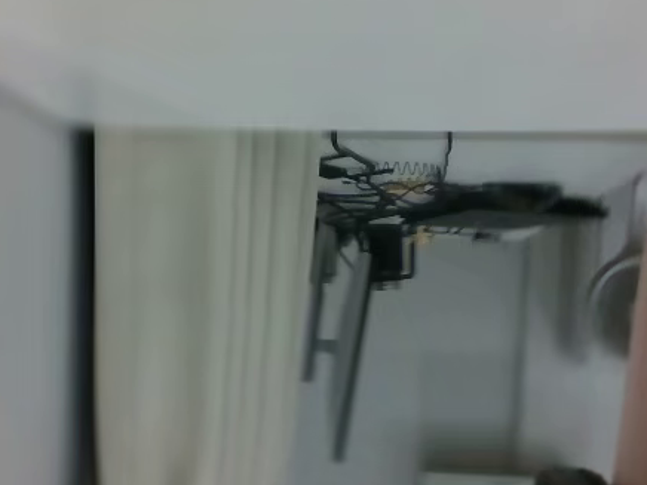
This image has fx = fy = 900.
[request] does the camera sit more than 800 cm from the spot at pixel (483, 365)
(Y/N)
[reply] N
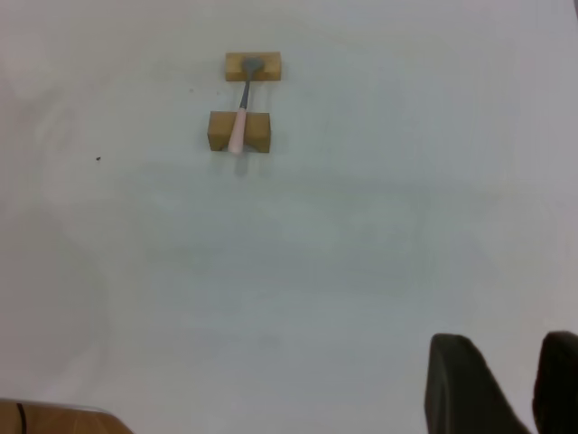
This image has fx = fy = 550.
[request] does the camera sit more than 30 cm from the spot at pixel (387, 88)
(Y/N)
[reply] Y
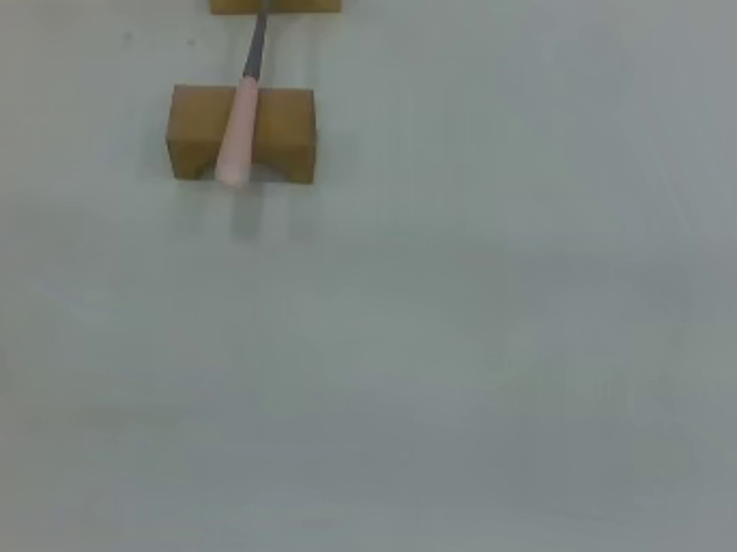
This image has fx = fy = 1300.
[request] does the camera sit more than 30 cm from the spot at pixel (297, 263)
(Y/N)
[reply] Y
